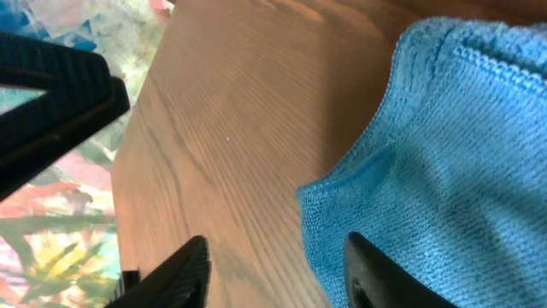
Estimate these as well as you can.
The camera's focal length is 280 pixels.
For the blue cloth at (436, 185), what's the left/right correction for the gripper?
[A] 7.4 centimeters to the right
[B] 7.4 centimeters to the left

[A]

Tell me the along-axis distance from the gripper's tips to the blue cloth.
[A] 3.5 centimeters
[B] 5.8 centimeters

[A]

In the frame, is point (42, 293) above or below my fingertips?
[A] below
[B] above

[A]

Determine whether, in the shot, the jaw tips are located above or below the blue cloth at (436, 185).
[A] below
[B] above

[A]

